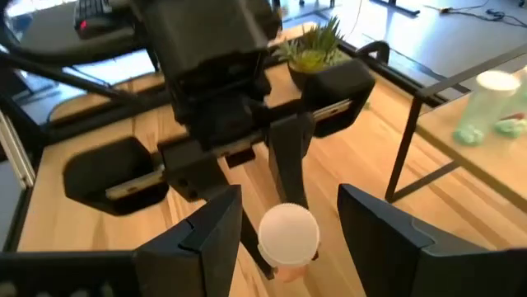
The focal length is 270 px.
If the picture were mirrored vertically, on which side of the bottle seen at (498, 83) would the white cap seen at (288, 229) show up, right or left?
left
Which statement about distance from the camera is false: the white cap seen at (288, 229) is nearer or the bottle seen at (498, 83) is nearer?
the bottle is nearer
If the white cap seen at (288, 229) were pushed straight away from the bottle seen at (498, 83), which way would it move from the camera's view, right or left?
left
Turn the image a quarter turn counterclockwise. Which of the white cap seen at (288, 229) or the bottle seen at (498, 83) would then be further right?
the white cap
